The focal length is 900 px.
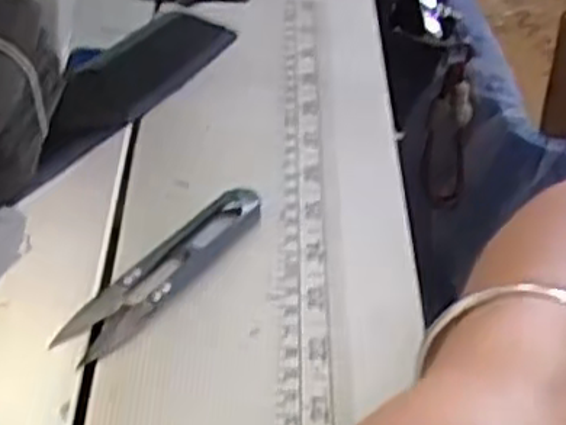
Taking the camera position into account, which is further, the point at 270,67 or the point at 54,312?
the point at 270,67

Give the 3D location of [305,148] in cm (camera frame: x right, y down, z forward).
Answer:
(1.0, -2.8, 40.5)

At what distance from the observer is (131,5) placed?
1.649 ft

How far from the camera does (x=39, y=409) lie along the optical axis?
0.949 feet

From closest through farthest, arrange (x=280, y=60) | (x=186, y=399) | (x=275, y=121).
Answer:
(x=186, y=399) → (x=275, y=121) → (x=280, y=60)

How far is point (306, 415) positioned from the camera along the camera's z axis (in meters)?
0.296

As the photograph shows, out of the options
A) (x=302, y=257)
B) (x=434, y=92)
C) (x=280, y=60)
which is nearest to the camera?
(x=302, y=257)

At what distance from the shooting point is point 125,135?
1.333 ft

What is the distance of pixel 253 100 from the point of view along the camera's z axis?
1.413 ft

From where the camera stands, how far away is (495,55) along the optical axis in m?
0.806

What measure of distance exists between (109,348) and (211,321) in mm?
38

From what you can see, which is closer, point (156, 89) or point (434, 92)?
point (156, 89)

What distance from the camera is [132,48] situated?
1.494 feet

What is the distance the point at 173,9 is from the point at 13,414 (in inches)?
10.90

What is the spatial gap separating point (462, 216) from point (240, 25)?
1.030 feet

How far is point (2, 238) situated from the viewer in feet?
1.130

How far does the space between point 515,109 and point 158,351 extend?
0.501m

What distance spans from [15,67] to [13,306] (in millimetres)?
93

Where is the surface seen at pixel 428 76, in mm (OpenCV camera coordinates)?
(96, -90, 606)

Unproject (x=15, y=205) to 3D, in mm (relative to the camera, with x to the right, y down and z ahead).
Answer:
(-108, -3, 358)

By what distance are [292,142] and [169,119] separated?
0.057m

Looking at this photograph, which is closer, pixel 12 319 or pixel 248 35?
pixel 12 319

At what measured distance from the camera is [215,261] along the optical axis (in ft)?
1.129
